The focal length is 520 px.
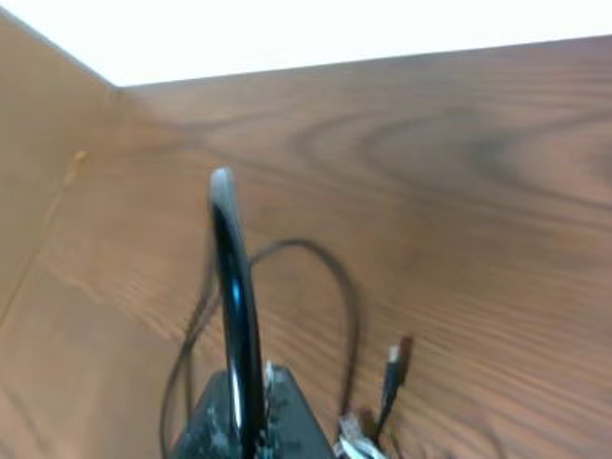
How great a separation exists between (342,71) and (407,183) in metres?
0.177

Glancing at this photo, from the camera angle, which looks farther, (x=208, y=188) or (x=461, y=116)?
(x=208, y=188)

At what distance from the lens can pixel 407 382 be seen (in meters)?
0.393

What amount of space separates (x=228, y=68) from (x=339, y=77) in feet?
0.640

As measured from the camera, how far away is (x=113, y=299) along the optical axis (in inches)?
26.01

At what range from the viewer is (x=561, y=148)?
1.308 feet

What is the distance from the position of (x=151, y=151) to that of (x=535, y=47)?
51.5cm

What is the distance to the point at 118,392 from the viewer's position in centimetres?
57.9

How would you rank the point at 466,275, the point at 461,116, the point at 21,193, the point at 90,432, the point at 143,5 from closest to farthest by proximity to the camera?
the point at 466,275, the point at 461,116, the point at 90,432, the point at 143,5, the point at 21,193

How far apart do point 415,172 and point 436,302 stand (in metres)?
0.119

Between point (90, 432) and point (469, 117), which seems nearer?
point (469, 117)

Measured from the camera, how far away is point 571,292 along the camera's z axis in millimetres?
356

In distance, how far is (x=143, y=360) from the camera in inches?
22.74

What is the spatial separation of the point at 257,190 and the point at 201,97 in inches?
9.16

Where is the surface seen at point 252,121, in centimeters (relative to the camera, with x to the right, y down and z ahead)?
(-6.6, -13.2, 63.3)

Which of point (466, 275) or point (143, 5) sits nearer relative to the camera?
point (466, 275)

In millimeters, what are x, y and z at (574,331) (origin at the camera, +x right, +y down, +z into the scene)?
(165, 64, 346)

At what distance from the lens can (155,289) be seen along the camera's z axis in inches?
24.22

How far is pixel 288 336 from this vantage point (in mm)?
472

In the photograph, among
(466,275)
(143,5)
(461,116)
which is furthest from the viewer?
(143,5)

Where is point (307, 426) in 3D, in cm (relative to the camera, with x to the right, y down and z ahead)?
(0.0, 2.8, 7.4)

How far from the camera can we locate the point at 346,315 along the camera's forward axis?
446 mm

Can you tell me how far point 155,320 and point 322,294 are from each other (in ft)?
0.756
